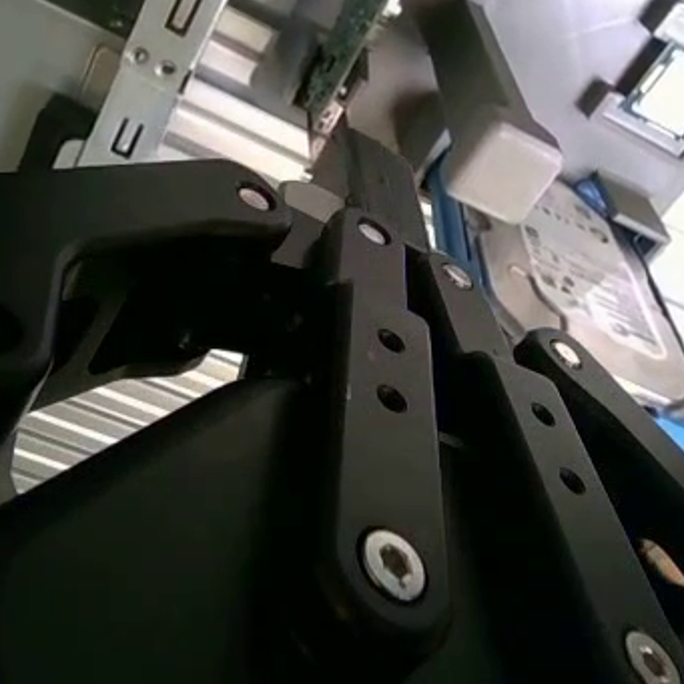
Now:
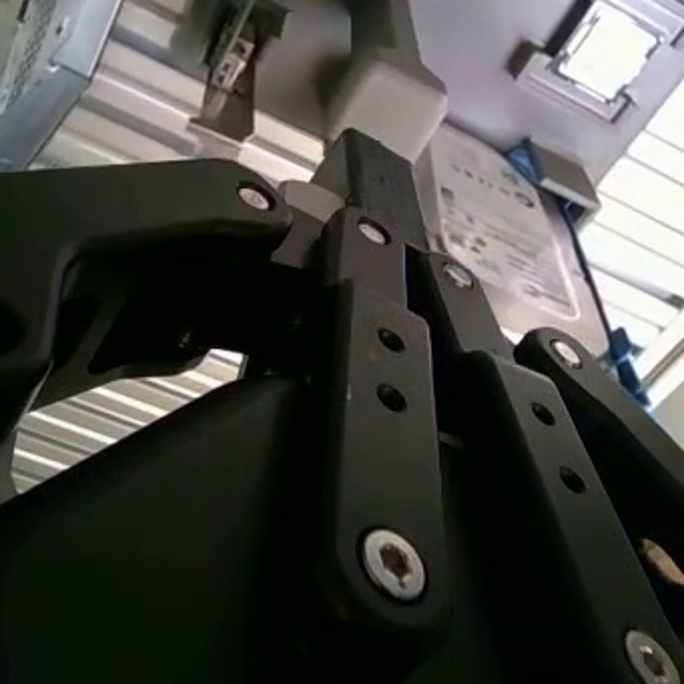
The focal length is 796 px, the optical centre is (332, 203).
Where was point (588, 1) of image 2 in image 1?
[662, 42]
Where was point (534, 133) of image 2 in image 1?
[602, 167]
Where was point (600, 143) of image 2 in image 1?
[667, 177]
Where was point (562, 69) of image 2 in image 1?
[635, 107]
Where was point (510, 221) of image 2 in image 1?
[589, 258]
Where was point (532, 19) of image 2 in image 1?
[606, 59]
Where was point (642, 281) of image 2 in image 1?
out of view
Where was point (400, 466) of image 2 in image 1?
on the gripper
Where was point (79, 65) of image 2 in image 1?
hidden
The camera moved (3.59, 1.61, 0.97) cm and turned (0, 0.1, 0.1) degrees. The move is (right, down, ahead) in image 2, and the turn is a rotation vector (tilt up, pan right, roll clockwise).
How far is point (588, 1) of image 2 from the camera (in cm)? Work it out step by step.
In image 1: (662, 42)
Lens distortion: small
With the camera's turn undone = (662, 42) rotated by (0, -0.1, -0.1) degrees = (660, 42)
Parallax in x = 660 - 588 = 72 px
Pixels from centre = 660 - 332 = 328 px
Depth = (focal length × move right - pixels from centre × move ahead) / parallax = (796 × 3.59 - 328 × 0.97) / 72 = (2857.64 - 318.16) / 72 = 2539.48 / 72 = 35.3 cm
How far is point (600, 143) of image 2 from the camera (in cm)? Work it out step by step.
In image 1: (667, 177)
Lens distortion: small
With the camera's turn undone = (667, 177) rotated by (0, -0.1, -0.1) degrees = (665, 176)
Parallax in x = 665 - 600 = 65 px
Pixels from centre = 665 - 332 = 333 px
Depth = (focal length × move right - pixels from centre × move ahead) / parallax = (796 × 3.59 - 333 × 0.97) / 65 = (2857.64 - 323.01) / 65 = 2534.63 / 65 = 39.0 cm
